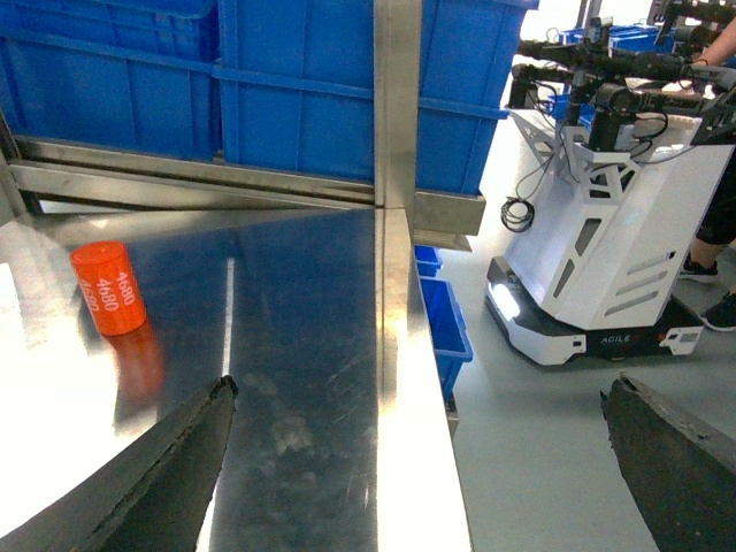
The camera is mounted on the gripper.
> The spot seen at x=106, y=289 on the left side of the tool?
yep
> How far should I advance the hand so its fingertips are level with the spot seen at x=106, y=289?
Around 28.8 centimeters forward.
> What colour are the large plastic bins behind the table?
The large bins are blue.
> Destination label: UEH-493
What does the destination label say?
The destination label says UEH-493.
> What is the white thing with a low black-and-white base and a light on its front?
A mobile robot
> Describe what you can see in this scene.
A shiny table holds a cylinder with numbers printed on it, and large plastic bins stand behind it. To the right, a wheeled machine carrying dark arms and cables is on the floor, with part of a person beside it. Two dark gripper fingers reach in from the bottom of the view.
